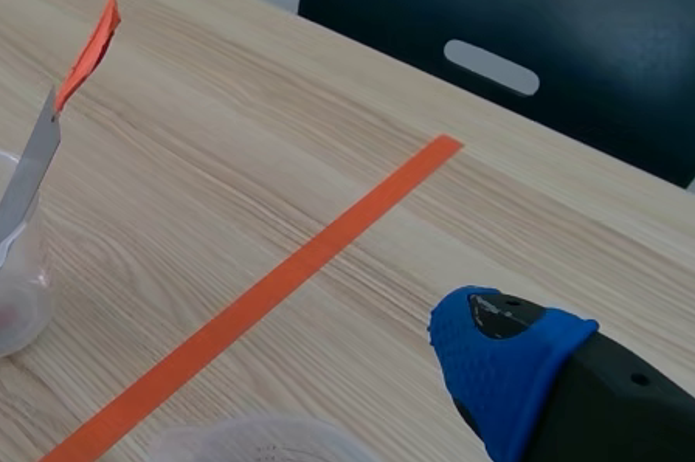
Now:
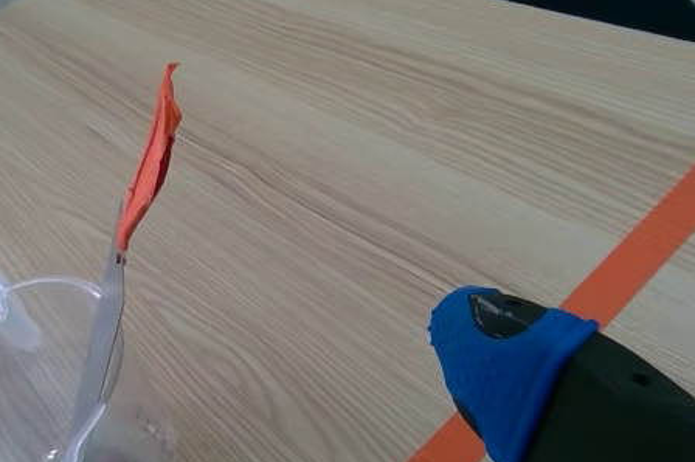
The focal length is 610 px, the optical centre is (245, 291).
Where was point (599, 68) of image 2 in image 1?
[375, 82]
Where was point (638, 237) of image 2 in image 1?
[384, 187]
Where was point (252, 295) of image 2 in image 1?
[117, 202]
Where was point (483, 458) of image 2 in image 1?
[273, 307]
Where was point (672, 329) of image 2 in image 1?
[395, 240]
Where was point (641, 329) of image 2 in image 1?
[378, 239]
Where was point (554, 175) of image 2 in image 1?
[338, 145]
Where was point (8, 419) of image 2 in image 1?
out of view
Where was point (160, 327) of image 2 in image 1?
[41, 220]
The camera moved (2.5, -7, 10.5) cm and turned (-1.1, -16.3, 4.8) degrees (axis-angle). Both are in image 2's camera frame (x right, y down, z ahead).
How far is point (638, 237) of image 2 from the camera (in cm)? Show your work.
Same point in image 1: (384, 187)
Lens distortion: small
With the camera's turn undone = (384, 187) rotated by (1.1, 16.3, -4.8) degrees = (574, 142)
Shift in y = 142 - 237 = -95 px
Pixels from centre = 142 - 291 = -149 px
Depth = (focal length * move down - pixels from centre * move ahead) / shift = (610 * (-7) - (-149) * 10.5) / (-95) = (-4270 - (-1564.5)) / (-95) = -2705.5 / (-95) = 28.5 cm
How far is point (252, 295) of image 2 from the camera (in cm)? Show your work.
Same point in image 1: (117, 202)
Lens distortion: small
With the camera's turn undone = (117, 202) rotated by (1.1, 16.3, -4.8) degrees = (285, 195)
Shift in y = 195 - 295 = -100 px
Pixels from centre = 195 - 291 = -96 px
Depth = (focal length * move down - pixels from centre * move ahead) / shift = (610 * (-7) - (-96) * 10.5) / (-100) = (-4270 - (-1008)) / (-100) = -3262 / (-100) = 32.6 cm
